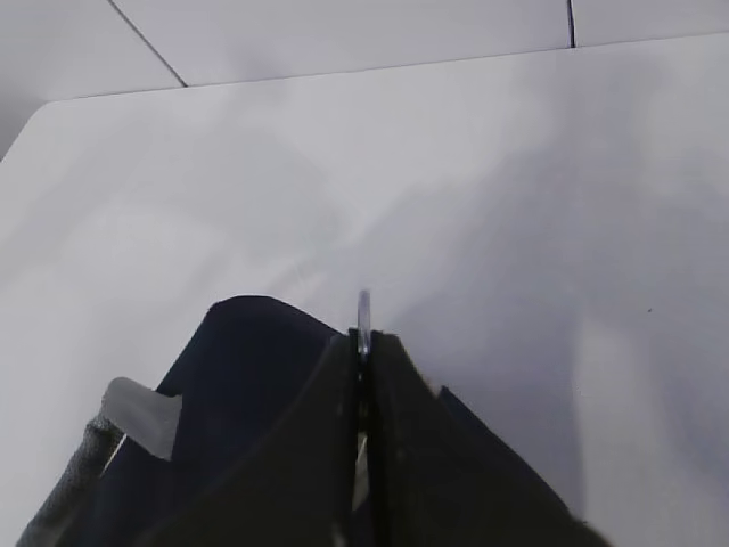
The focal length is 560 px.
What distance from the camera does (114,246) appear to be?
1.809ft

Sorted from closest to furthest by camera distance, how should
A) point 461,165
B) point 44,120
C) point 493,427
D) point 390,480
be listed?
point 390,480 → point 493,427 → point 461,165 → point 44,120

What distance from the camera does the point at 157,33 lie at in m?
0.584

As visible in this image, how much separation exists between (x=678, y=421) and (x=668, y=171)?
6.34 inches

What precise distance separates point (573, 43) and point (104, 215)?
18.80 inches

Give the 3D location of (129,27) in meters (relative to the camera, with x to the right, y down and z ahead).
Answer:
(-0.248, -0.235, 0.589)

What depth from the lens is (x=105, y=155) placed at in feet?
2.115

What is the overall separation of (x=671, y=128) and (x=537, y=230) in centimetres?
11.2

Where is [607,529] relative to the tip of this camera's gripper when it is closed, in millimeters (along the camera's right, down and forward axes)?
(121, 113, 160)

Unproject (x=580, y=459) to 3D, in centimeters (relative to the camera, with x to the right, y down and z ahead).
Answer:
(11.4, 11.1, 30.1)

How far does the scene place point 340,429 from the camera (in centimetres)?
8.1

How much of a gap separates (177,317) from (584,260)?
322 mm

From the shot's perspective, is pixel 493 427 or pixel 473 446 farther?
pixel 493 427

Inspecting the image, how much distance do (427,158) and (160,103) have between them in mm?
367

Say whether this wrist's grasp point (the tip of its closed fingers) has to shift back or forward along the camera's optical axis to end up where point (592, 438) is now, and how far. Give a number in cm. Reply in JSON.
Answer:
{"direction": "forward", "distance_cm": 18.3}

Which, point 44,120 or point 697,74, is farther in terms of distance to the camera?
point 44,120

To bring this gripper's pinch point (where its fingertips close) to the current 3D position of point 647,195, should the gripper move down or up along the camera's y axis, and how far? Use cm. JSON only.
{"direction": "up", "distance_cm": 6.2}

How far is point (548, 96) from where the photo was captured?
0.434 m

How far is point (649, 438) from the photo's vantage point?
29.4cm

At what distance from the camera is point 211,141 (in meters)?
0.579

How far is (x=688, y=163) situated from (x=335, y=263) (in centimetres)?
25.1

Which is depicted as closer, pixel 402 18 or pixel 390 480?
pixel 390 480

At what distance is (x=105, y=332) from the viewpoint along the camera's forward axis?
494 millimetres

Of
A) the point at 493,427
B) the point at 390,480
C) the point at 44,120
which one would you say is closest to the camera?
the point at 390,480

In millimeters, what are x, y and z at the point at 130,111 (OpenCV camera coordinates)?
(-283, -169, 672)

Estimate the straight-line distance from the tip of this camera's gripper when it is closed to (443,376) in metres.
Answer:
0.243

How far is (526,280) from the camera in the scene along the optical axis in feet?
1.200
